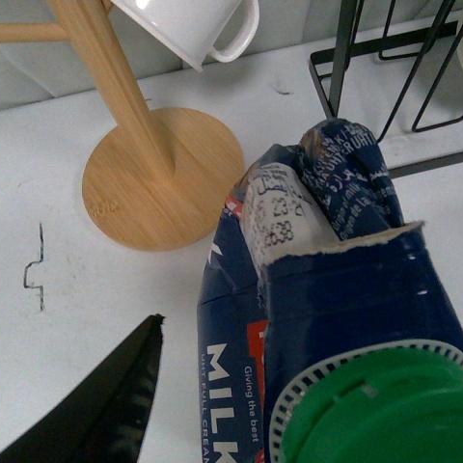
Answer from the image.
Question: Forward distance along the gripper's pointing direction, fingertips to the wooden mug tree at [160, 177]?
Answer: Roughly 190 mm.

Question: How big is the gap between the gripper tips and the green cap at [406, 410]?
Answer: Roughly 60 mm.

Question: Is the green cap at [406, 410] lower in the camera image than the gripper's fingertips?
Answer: Yes.

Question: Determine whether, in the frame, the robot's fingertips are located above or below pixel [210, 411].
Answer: Above.

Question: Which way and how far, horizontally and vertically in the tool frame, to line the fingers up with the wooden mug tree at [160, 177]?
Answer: 61 mm left and 35 mm down.

